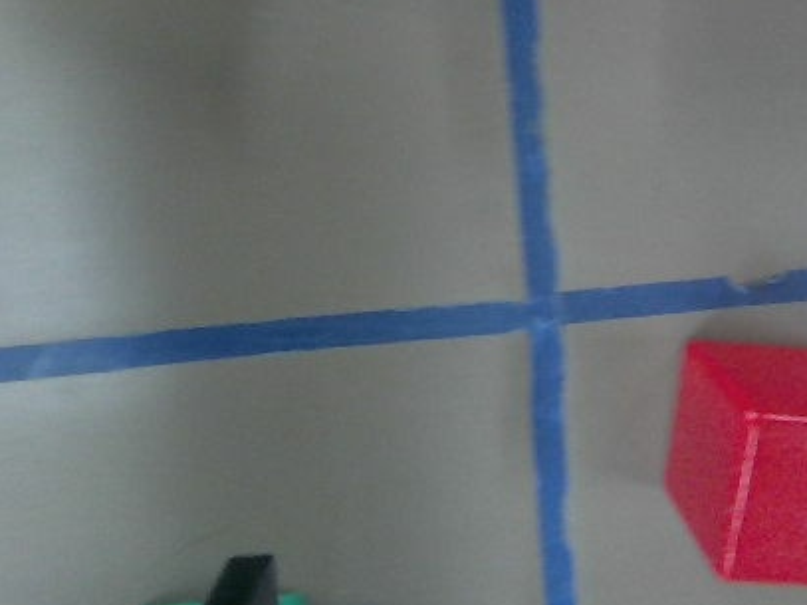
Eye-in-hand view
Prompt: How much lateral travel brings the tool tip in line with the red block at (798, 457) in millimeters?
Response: right by 74

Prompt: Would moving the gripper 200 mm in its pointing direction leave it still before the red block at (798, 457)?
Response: no

